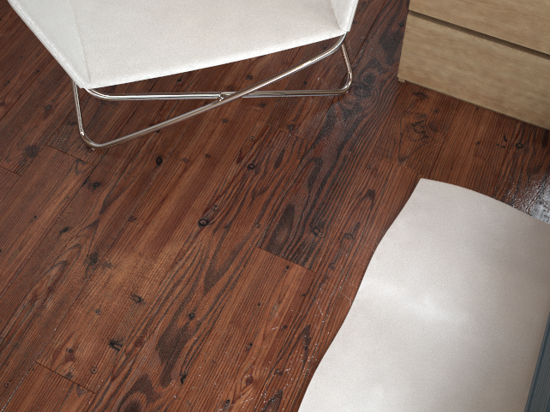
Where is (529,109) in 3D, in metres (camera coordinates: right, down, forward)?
(0.55, -0.21, 1.59)

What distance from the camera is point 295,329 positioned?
4.83ft

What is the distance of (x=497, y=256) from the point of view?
1.51 meters

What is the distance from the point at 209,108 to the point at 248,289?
0.37 m

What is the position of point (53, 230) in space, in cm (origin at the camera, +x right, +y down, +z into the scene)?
(-46, 5, 158)

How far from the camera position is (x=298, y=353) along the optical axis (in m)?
1.45

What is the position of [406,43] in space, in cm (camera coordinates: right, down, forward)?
(29, -35, 159)

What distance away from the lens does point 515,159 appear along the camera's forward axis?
64.2 inches

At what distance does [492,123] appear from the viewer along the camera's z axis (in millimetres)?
1676

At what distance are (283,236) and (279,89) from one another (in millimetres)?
375

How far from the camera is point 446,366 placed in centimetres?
142

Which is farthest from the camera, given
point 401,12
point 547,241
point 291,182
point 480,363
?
point 401,12

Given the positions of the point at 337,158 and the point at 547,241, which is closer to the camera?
the point at 547,241

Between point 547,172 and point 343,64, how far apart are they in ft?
1.71

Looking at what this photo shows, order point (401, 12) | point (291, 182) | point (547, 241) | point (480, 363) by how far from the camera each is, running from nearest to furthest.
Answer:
point (480, 363) < point (547, 241) < point (291, 182) < point (401, 12)

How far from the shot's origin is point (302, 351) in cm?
145

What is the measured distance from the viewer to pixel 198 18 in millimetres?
1454

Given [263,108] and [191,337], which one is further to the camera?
[263,108]

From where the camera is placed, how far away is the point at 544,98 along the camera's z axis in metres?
1.55

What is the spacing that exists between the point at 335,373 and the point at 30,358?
564 mm

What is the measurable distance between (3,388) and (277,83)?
842 mm

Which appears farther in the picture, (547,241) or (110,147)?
(110,147)

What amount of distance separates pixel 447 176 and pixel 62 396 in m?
0.87
